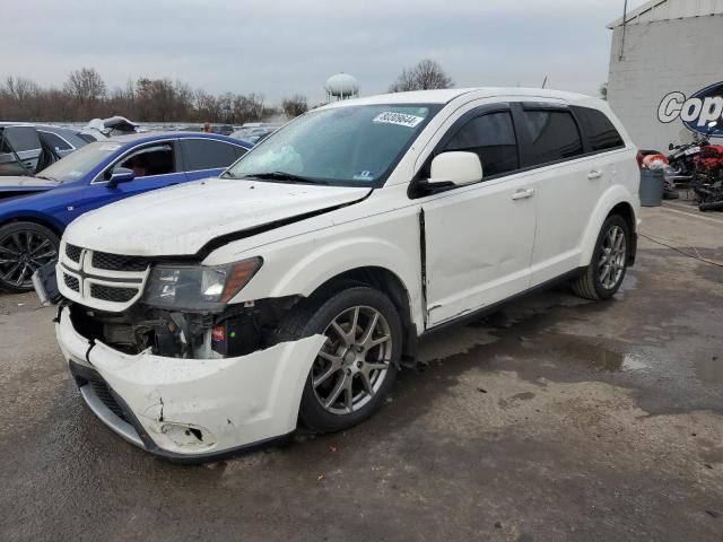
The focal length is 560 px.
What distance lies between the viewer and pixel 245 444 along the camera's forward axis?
2.59 m

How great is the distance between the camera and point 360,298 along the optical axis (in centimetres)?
295

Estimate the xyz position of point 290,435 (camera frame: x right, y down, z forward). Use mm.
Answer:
(-344, 801, 2746)

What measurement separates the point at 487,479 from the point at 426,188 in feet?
5.25

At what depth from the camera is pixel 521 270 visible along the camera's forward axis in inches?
162

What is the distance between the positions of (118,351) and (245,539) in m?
1.04

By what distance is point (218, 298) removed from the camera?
246cm

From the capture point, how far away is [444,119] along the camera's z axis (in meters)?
3.53

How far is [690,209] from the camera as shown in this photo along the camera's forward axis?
10.9m

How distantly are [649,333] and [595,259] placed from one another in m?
0.78

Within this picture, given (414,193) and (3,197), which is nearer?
(414,193)

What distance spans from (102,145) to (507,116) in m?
4.96

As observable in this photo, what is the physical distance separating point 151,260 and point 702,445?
9.59 ft

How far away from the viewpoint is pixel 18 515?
252 centimetres

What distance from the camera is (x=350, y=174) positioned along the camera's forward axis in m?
3.38

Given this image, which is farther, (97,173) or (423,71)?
(423,71)

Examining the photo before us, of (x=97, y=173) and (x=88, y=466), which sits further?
(x=97, y=173)

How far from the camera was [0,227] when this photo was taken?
5.82m

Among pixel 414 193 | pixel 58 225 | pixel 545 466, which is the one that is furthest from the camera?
pixel 58 225

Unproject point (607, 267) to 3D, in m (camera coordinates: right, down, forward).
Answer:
(2.27, -0.04, 5.21)

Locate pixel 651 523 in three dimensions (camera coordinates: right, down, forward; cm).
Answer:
(122, 106, 237)

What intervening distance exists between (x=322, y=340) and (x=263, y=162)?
69.0 inches

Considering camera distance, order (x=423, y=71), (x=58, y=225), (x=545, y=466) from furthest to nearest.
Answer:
(x=423, y=71) → (x=58, y=225) → (x=545, y=466)
